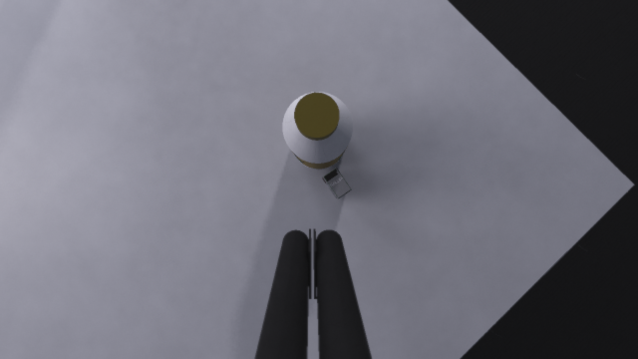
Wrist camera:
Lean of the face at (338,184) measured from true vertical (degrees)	89
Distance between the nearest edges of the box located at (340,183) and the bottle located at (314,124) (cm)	0.6
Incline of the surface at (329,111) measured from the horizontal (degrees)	0
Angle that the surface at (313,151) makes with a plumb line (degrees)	27
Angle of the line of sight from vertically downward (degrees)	2
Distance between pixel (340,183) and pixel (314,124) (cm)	8.6
